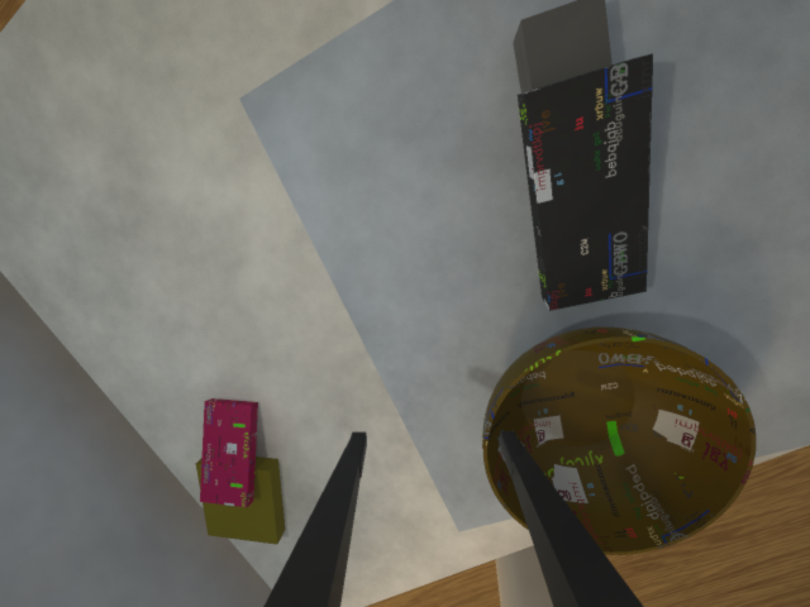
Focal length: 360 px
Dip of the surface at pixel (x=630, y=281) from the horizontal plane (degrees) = 14
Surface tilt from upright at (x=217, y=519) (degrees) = 90
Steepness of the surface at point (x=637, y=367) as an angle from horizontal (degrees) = 42
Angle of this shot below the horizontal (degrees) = 73
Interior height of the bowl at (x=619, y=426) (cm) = 6.8
